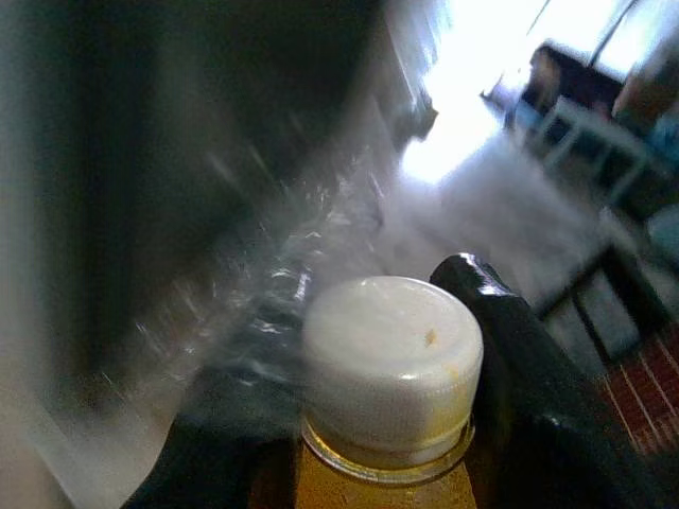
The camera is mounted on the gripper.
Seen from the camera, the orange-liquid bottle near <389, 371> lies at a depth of 6.0 centimeters.
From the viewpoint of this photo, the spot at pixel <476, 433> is 6.1 centimeters away.
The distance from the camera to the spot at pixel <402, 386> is 6.3 centimeters.
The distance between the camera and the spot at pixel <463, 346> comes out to 6.8 centimeters.
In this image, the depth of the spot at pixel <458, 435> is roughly 6.4 centimeters.
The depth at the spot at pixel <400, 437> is 6.3 centimeters.
